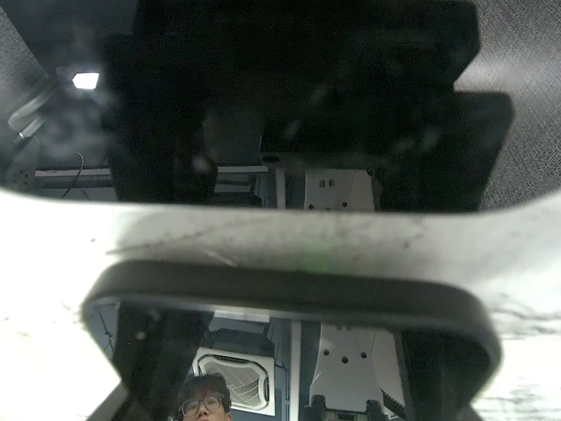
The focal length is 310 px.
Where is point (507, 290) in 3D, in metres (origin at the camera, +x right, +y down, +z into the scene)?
(0.047, 0.015, 0.066)

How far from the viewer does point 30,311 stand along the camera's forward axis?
8.4cm

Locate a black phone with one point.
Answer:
(291, 282)

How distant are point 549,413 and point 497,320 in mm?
135

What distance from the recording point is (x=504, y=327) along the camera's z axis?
0.080 m

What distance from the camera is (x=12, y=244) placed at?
0.194ft

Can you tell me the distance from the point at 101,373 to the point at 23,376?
4.4 centimetres

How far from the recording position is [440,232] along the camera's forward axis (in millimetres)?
51

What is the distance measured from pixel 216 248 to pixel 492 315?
6.7 centimetres

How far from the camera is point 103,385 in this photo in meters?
0.145

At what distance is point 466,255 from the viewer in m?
0.056

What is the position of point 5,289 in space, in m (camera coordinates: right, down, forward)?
(-0.065, 0.017, 0.074)

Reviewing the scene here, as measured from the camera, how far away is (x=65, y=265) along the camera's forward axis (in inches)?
2.53

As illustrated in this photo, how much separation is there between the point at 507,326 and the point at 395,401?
34 mm

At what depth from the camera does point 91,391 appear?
157mm
